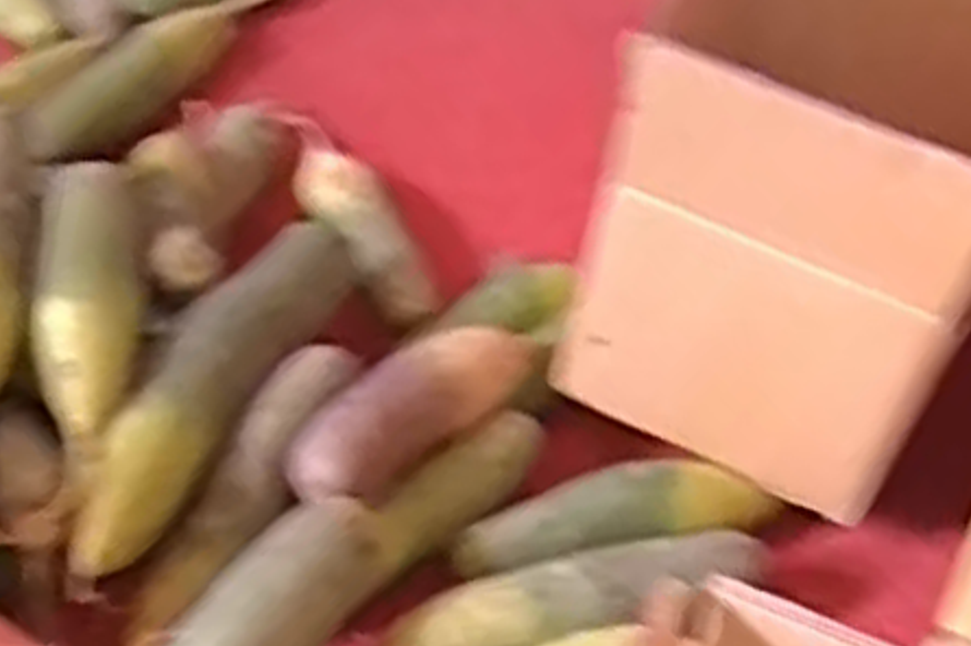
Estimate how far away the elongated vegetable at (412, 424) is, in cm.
93.2
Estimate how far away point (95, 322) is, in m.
0.88
